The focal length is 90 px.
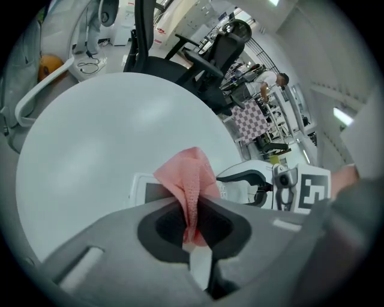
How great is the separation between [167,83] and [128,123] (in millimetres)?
151

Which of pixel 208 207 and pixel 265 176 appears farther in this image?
pixel 265 176

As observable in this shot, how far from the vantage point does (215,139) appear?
23.3 cm

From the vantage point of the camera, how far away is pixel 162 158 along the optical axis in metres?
0.133

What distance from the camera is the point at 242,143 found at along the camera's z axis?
2.199 m

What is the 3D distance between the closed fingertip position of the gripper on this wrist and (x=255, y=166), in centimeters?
11.4

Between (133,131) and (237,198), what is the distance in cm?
27.7

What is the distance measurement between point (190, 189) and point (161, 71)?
81.1 cm

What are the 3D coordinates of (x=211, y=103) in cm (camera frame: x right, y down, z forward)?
(19.5, -49.7, 83.9)

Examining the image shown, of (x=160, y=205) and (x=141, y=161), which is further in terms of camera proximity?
(x=141, y=161)

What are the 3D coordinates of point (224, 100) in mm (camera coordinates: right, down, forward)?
(390, -626, 965)

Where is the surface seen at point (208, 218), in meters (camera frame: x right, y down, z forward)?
(0.016, 0.067, 0.079)

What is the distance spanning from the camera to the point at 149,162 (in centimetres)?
11.9

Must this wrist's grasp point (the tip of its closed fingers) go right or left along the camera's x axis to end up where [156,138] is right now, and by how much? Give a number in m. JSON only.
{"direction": "left", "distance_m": 0.063}

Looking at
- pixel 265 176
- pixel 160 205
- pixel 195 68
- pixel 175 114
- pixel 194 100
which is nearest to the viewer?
pixel 160 205

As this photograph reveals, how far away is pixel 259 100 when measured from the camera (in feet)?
6.658

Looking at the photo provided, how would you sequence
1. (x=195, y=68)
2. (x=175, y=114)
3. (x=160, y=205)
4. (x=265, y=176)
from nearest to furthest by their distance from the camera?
(x=160, y=205) → (x=265, y=176) → (x=175, y=114) → (x=195, y=68)

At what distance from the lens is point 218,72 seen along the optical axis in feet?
1.278

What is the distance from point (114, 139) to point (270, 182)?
9.62 inches

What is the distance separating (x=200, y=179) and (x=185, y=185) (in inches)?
0.77

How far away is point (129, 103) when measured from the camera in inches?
4.74

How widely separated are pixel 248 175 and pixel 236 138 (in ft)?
7.312

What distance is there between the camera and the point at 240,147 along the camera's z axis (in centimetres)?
210.4

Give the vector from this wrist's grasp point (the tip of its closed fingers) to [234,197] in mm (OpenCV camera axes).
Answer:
(103, 66, 98)

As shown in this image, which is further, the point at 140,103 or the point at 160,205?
the point at 140,103

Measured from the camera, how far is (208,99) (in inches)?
31.19

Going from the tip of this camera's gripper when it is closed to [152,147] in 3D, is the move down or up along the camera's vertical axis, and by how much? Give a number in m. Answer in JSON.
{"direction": "up", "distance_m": 0.060}
